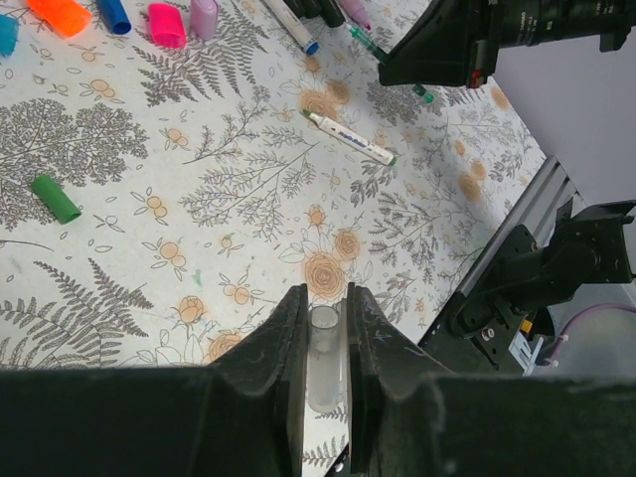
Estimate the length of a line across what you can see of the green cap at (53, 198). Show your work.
Real span ~ 3.4 cm
Edges: (36, 178), (72, 220)
Span in the image = sqrt((72 - 36)**2 + (220 - 178)**2) = 55 px
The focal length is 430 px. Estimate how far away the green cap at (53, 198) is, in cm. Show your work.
Depth = focal length * real span / span in the image = 430 * 3.4 / 55 = 26.6 cm
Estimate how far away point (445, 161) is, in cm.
52.2
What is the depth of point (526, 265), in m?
0.45
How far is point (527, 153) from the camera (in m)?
0.65
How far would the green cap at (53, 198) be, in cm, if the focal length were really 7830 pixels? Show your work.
Depth = focal length * real span / span in the image = 7830 * 3.4 / 55 = 484.0 cm
